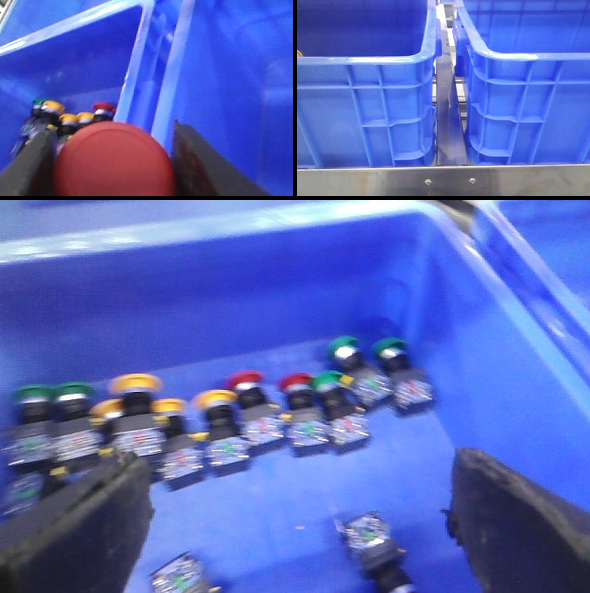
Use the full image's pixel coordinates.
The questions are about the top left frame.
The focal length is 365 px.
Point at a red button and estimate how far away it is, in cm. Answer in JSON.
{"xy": [114, 181], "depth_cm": 10.6}
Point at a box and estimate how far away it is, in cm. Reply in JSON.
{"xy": [258, 78], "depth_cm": 43.8}
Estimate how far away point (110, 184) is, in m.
0.10
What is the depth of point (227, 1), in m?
0.39
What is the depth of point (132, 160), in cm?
11.0
